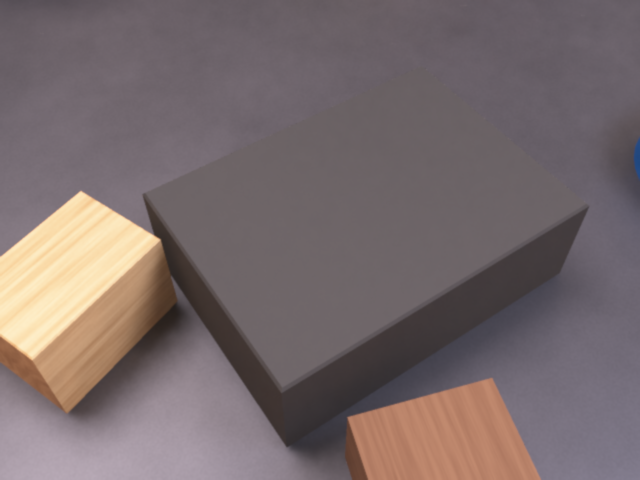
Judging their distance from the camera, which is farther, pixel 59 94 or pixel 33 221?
pixel 59 94

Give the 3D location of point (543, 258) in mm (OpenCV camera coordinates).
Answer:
(69, 6, 224)

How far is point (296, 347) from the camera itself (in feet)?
0.610

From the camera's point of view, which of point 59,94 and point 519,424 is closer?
point 519,424

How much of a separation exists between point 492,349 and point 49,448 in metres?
0.136

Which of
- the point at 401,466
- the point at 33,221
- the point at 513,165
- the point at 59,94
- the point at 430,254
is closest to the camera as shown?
the point at 401,466

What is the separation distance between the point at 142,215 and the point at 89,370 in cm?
6.8

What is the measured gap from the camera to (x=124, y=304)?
0.212m

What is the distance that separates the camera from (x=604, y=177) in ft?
0.892

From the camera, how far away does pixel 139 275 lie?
211mm

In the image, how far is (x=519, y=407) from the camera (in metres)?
0.215

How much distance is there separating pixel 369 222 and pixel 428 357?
0.048 meters

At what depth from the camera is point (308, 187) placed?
220mm

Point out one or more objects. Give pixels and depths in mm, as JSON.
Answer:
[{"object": "box", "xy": [360, 244], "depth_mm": 207}]

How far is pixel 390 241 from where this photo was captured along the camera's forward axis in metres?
0.207

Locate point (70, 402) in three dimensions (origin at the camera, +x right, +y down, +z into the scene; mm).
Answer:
(-73, 48, 212)

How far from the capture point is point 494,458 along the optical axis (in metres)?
0.178

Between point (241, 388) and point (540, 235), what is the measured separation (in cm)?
10.0
